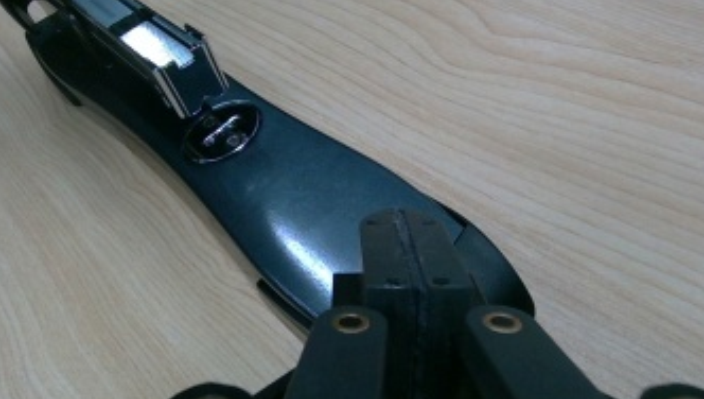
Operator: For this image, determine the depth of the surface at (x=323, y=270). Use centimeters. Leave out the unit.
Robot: 9.9
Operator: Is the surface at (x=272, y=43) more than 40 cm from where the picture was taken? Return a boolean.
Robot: false
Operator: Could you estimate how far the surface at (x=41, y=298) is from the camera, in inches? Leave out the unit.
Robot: 5.7
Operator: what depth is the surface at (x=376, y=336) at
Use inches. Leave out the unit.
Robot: 2.6
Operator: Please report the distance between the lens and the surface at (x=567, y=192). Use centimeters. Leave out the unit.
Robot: 13.8
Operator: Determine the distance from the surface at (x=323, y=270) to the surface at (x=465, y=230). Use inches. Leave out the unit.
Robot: 1.3
